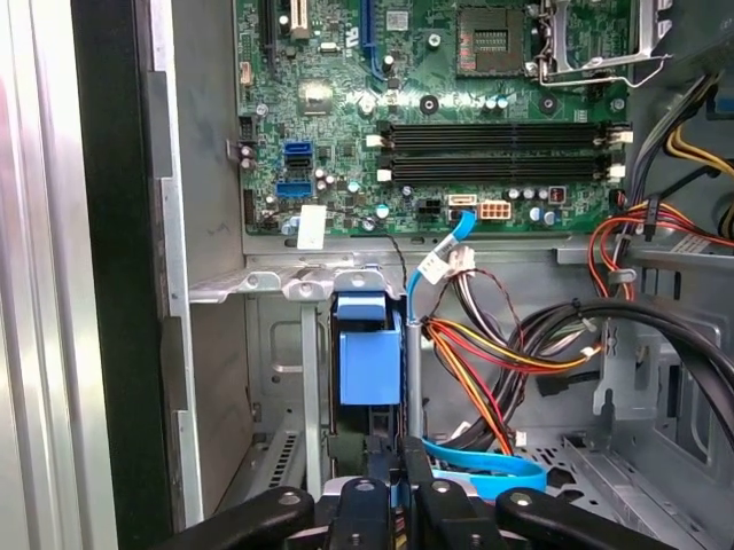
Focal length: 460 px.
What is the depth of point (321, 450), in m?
0.168
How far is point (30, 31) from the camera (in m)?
0.296
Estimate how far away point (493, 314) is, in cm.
30.8
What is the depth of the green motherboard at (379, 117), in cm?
28.8
